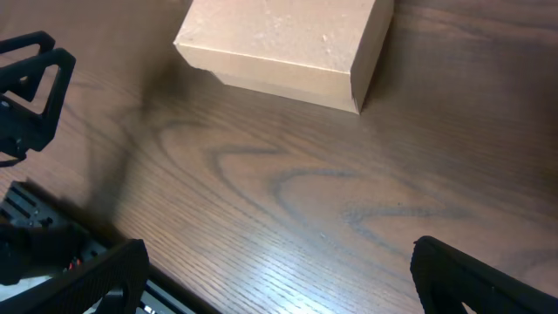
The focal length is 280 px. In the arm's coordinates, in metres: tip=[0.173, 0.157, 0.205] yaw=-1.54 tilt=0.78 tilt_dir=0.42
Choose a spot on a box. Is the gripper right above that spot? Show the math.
Box: pixel (293, 49)
Going straight down, the gripper lands at: (350, 244)
Gap right in the picture ≈ -0.026 m
Gap up in the picture ≈ 0.165 m
Picture right, in the arm's axes = (cos(yaw), sin(yaw)) = (cos(-1.54), sin(-1.54)) = (0.031, -1.000)
Picture up, in the arm's axes = (-sin(yaw), cos(yaw)) = (1.000, 0.031)
Move = gap right · picture right + gap up · picture up = -0.026 · (0.031, -1.000) + 0.165 · (1.000, 0.031) = (0.164, 0.031) m
New position = tip + move = (0.173, 0.157) + (0.164, 0.031) = (0.337, 0.188) m
Distance to move = √(0.164² + 0.031²) = 0.167 m
Lined up (within 0.02 m)? 0.167 ≥ 0.02, so no
